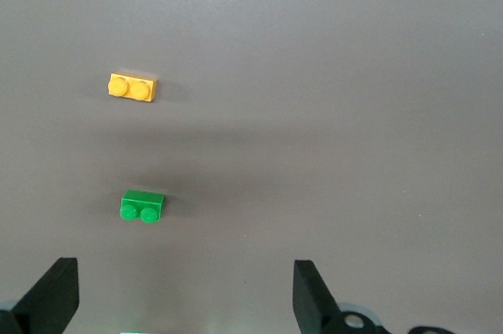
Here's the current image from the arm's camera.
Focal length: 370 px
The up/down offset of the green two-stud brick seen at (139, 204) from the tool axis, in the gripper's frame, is 9 centimetres down.
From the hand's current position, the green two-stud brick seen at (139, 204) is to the left.
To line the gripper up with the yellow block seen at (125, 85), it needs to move 11 centimetres to the left.
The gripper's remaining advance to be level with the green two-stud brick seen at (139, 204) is 40 centimetres.
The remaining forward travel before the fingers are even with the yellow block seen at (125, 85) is 37 centimetres.
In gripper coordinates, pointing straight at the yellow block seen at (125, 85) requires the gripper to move up.
